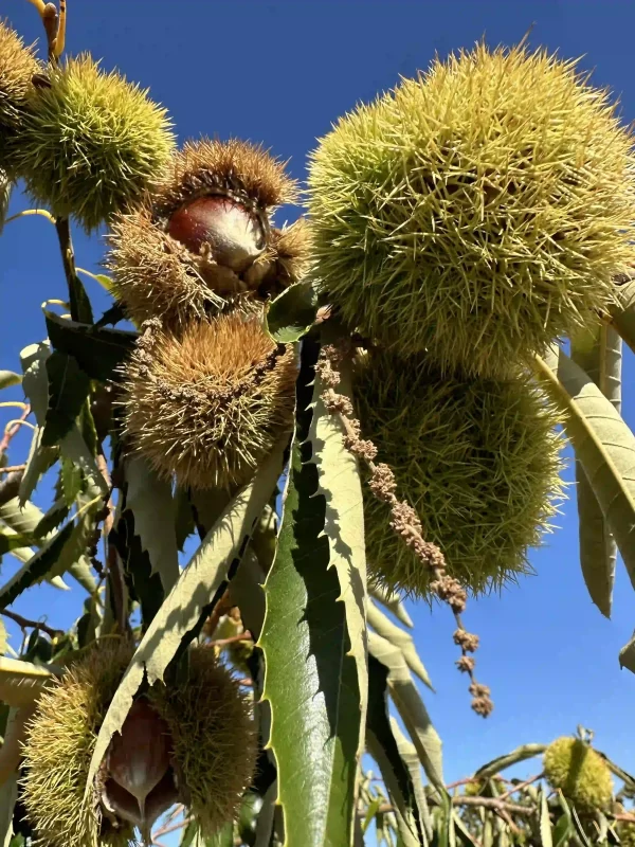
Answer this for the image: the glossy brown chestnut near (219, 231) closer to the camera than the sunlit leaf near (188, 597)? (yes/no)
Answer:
no
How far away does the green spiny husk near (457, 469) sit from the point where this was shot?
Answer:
34.9cm
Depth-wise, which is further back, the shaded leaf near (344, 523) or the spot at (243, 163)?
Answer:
the spot at (243, 163)
